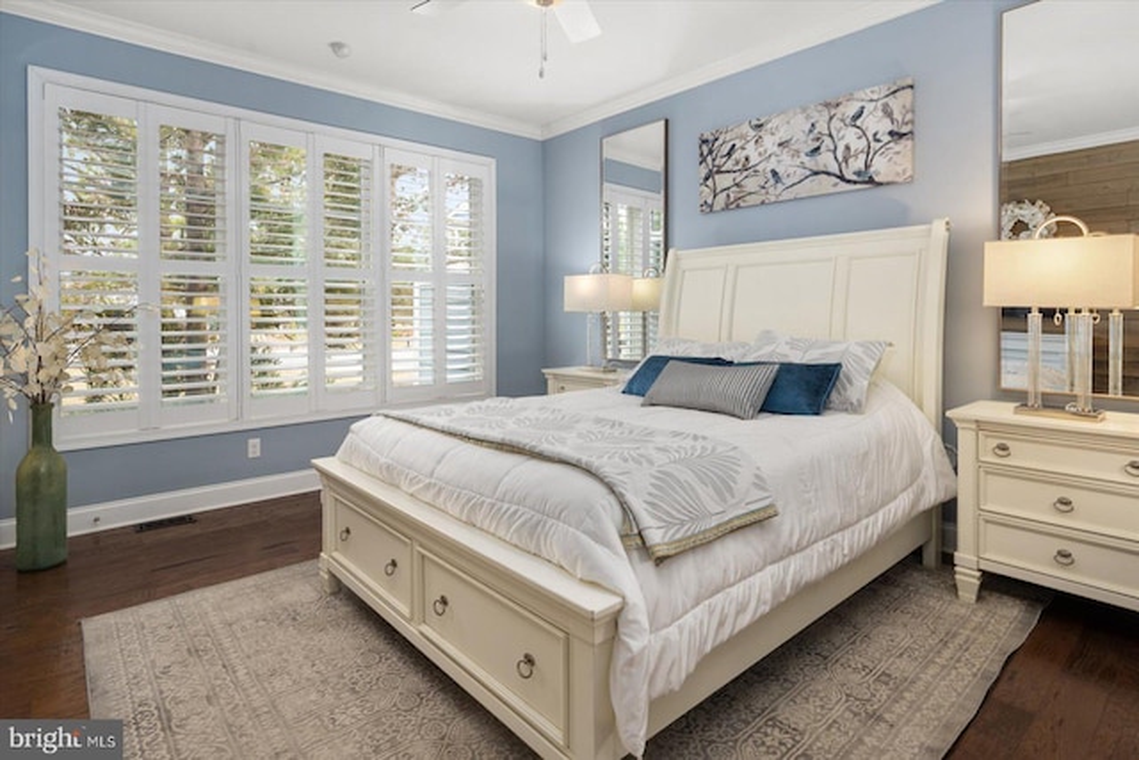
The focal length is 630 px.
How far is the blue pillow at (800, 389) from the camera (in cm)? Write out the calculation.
Edges: (760, 411), (840, 364)
Real size ≈ 39.4 cm
Size in the image = √((840 − 760)² + (411 − 364)²) = 93 px
Depth = focal length × real size / size in the image = 630 × 39.4 / 93 = 266.9 cm
